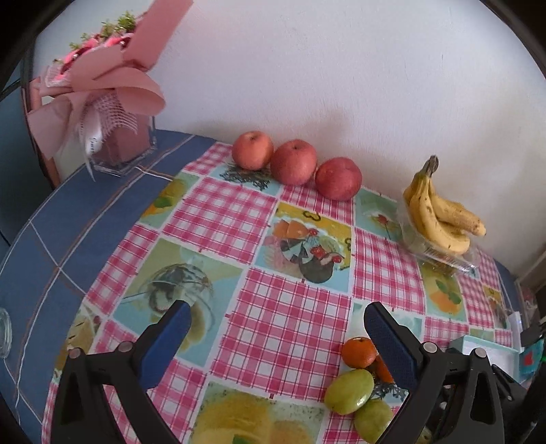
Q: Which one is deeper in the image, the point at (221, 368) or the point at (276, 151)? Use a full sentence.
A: Looking at the point at (276, 151) and the point at (221, 368), the one further back is the point at (276, 151).
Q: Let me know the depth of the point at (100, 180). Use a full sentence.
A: The estimated depth of the point at (100, 180) from the camera is 27.6 cm.
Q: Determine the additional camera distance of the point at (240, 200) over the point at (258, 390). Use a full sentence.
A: The extra depth of the point at (240, 200) over the point at (258, 390) is 13.6 cm.
